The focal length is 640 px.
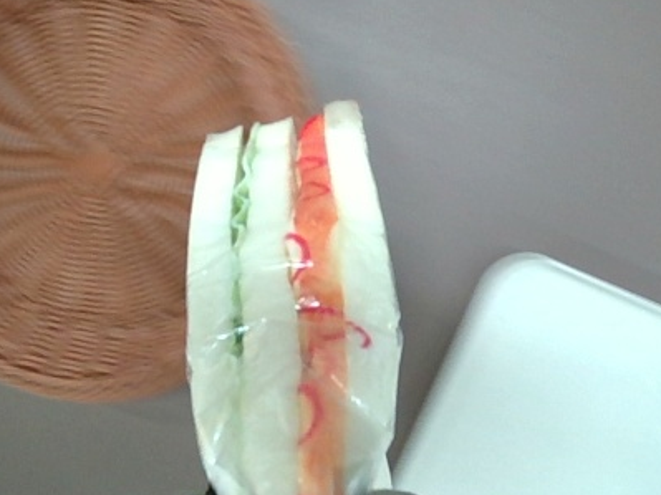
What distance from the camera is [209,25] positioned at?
40.1cm

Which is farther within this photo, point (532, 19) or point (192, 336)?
point (532, 19)

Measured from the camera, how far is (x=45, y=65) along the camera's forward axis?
42.8 centimetres

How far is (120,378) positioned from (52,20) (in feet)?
0.778

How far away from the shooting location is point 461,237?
0.440 meters

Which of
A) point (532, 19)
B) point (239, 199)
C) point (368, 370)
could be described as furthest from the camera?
point (532, 19)

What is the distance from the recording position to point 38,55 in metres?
0.427

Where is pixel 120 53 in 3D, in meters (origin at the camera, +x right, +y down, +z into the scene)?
(-0.137, -0.126, 0.422)

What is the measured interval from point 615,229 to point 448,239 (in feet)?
0.373

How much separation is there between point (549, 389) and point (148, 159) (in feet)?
1.040

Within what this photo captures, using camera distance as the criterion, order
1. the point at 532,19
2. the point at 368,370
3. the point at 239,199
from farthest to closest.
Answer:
the point at 532,19 > the point at 239,199 > the point at 368,370

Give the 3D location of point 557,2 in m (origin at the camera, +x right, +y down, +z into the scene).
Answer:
(0.149, -0.161, 0.418)

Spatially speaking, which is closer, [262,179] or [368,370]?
[368,370]

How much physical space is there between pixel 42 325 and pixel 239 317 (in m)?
0.353

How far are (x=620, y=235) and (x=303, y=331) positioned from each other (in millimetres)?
362

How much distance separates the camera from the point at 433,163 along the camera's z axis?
0.435 m

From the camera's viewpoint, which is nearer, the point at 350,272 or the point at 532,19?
the point at 350,272

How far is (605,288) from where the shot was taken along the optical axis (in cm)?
43.4

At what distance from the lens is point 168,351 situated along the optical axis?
0.419 metres

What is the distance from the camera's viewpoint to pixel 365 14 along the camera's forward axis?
426 millimetres

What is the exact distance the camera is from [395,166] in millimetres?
437

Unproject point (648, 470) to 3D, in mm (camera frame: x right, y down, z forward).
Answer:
(226, 159, 448)

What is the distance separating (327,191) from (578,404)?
361 millimetres
